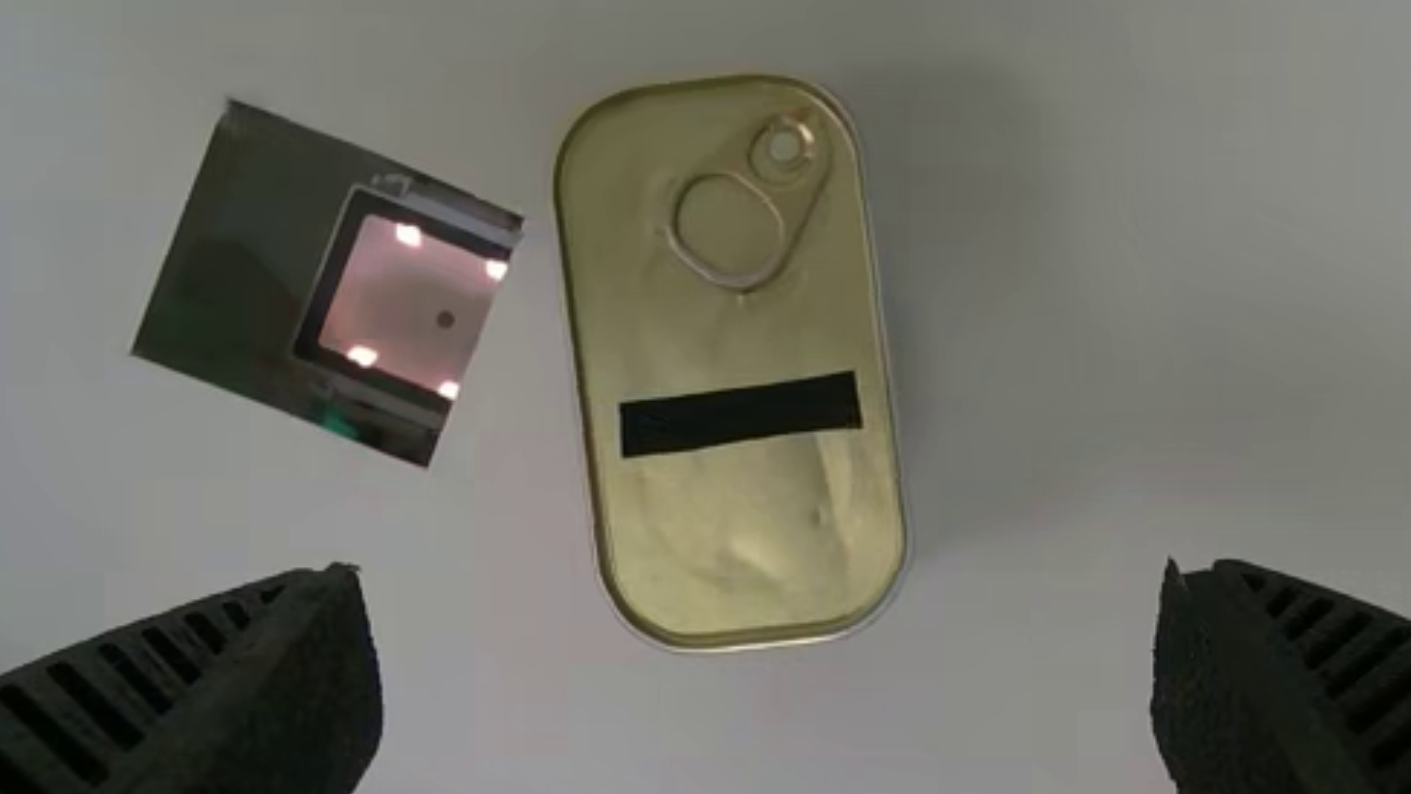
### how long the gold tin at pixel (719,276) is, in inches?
3.9in

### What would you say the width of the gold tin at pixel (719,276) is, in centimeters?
5.4cm

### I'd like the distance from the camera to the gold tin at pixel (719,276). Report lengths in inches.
7.8in

